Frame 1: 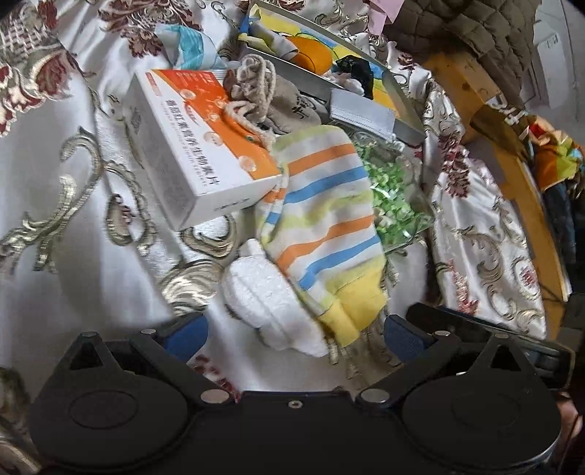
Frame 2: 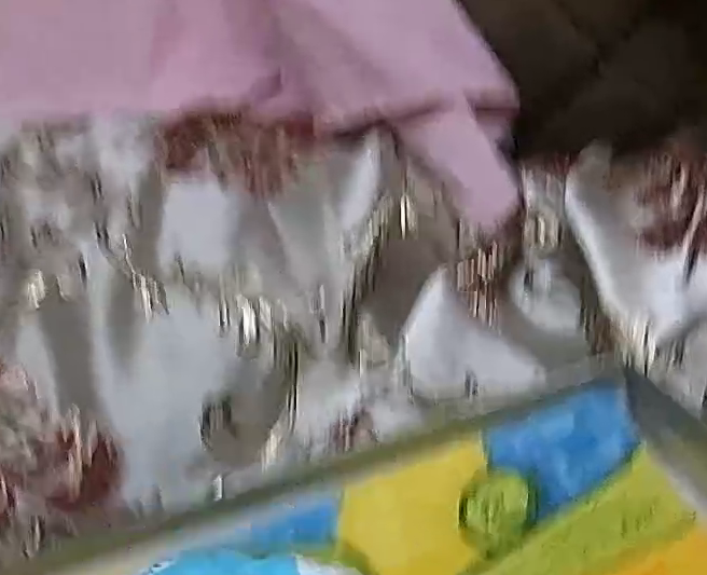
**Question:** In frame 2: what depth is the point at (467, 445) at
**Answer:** Roughly 0.351 m from the viewpoint.

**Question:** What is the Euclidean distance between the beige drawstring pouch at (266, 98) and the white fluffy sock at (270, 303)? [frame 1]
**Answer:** 0.159 m

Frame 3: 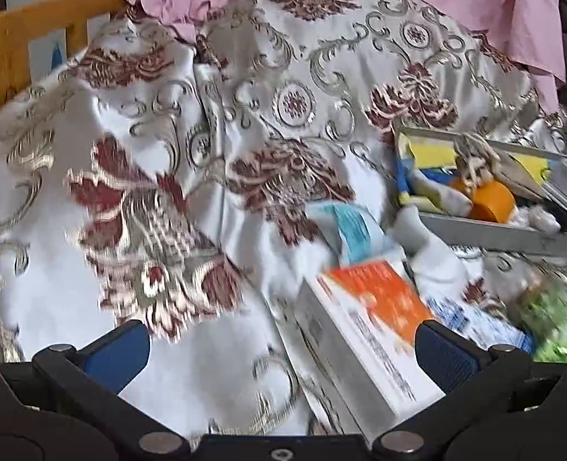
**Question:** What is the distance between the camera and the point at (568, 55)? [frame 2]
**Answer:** 0.523 m.

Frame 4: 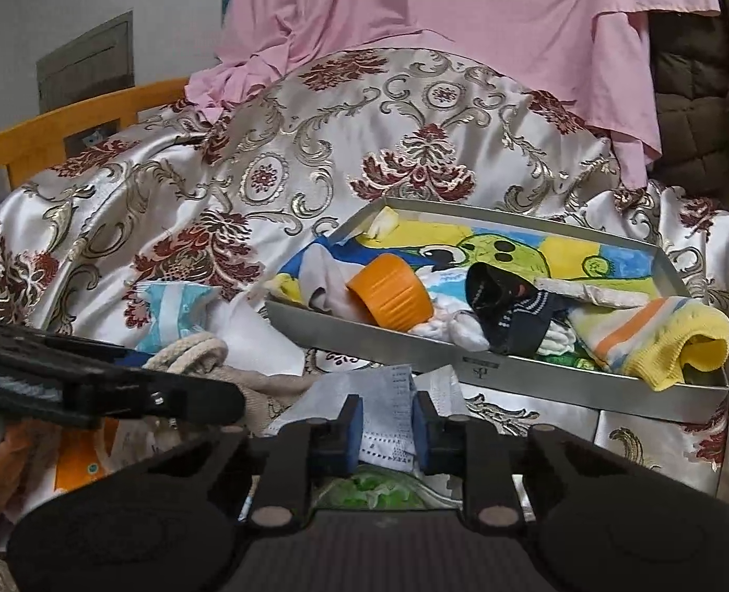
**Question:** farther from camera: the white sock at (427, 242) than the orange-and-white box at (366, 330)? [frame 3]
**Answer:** yes

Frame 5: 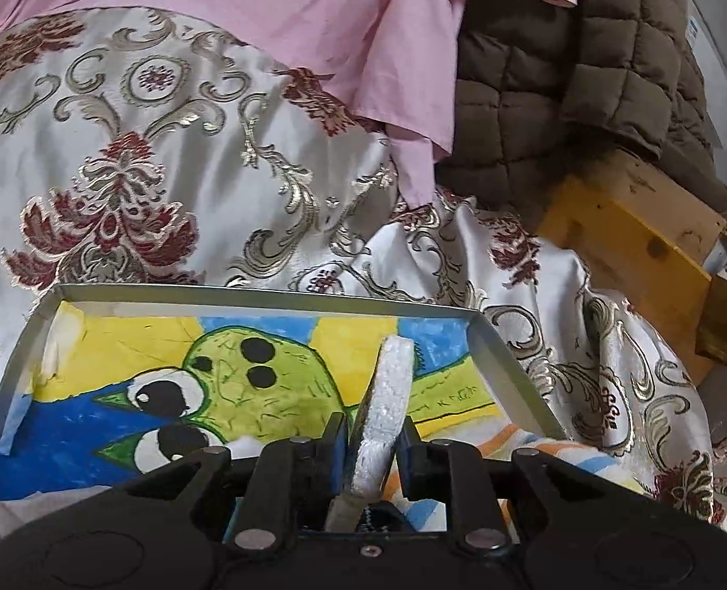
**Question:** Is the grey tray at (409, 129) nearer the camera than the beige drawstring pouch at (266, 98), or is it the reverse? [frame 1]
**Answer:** The beige drawstring pouch is the nearer one.

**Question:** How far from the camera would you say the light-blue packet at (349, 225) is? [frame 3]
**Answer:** That's 0.372 m.

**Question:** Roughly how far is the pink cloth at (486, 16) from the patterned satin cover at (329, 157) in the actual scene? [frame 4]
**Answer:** Roughly 0.612 m in a straight line.

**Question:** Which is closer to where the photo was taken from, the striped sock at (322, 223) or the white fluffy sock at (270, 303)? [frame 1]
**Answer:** The white fluffy sock, by the look of it.

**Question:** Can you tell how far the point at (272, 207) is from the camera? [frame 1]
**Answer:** Close to 0.212 m.

